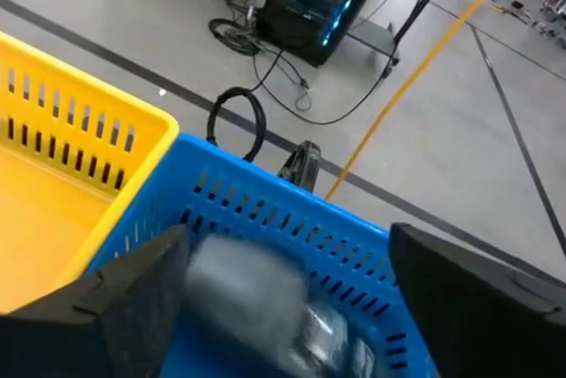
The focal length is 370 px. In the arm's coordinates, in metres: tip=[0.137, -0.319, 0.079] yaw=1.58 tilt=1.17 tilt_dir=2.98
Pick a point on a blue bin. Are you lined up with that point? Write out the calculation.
Blue bin: at (262, 196)
Going straight down, the gripper lands at: (240, 298)
Gap right in the image ≈ 0.005 m
Gap up in the image ≈ 0.044 m
Image right, in the arm's axes = (cos(yaw), sin(yaw)) = (cos(1.58), sin(1.58)) = (-0.009, 1.000)
Image up, in the arm's axes = (-sin(yaw), cos(yaw)) = (-1.000, -0.009)
Move = gap right × image right + gap up × image up = 0.005 × (-0.009, 1.000) + 0.044 × (-1.000, -0.009) = (-0.044, 0.005) m
Target = tip + move = (0.137, -0.319) + (-0.044, 0.005) = (0.093, -0.314) m
Distance to move = √((-0.044)² + 0.005²) = 0.044 m
Lined up (within 0.02 m)? 0.044 ≥ 0.02, so no
